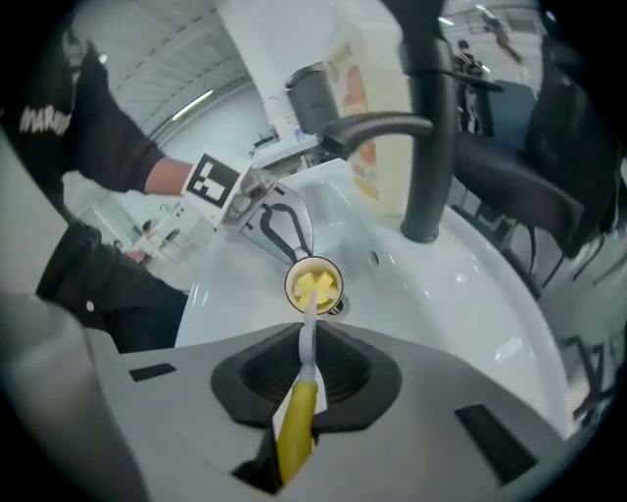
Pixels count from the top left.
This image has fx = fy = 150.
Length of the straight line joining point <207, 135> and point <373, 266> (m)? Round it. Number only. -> 5.50
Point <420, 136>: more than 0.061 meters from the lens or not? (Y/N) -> Y
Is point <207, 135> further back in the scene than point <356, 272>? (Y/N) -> Y
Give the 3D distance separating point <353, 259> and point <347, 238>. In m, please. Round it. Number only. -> 0.05
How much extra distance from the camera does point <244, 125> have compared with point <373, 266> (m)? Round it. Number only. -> 3.10
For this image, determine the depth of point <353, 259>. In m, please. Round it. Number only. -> 0.30
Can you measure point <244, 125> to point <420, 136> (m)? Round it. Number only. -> 5.17
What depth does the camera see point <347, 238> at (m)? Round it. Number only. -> 0.33
